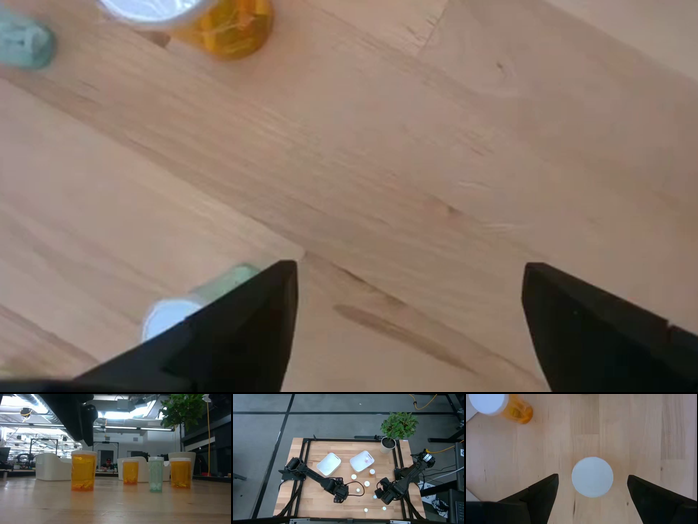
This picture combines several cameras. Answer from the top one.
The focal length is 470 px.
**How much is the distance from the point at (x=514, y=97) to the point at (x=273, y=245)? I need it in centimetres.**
12.3

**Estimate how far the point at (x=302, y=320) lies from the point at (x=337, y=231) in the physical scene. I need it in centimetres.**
4.4

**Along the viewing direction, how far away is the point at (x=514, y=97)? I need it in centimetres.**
19.5

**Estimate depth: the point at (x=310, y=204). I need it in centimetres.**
20.7

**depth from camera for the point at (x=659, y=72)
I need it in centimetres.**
18.8

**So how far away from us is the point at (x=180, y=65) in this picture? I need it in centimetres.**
20.9

